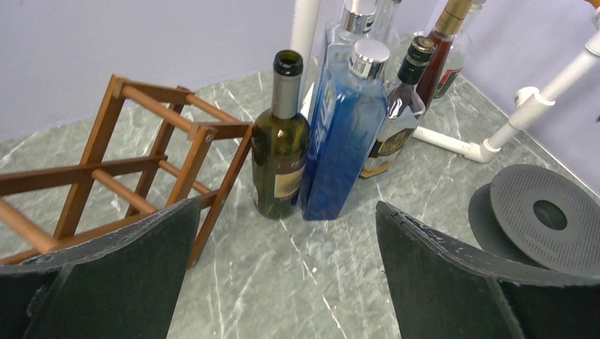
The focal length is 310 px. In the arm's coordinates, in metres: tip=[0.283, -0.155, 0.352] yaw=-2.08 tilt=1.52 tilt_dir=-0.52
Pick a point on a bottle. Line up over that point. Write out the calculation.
Bottle: at (286, 207)
Going straight down, the gripper lands at: (266, 325)
Gap right in the picture ≈ 0.019 m
Gap up in the picture ≈ 0.158 m
Picture right, in the arm's axes = (cos(yaw), sin(yaw)) = (cos(-2.08), sin(-2.08)) = (-0.487, -0.873)
Picture up, in the arm's axes = (-sin(yaw), cos(yaw)) = (0.873, -0.487)
Move = gap right * picture right + gap up * picture up = 0.019 * (-0.487, -0.873) + 0.158 * (0.873, -0.487) = (0.129, -0.094) m
Goal = tip + move = (0.283, -0.155) + (0.129, -0.094) = (0.412, -0.249) m
Length of the move = sqrt(0.129^2 + (-0.094)^2) = 0.160 m
Already lined up (within 0.02 m)? 0.160 >= 0.02, so no
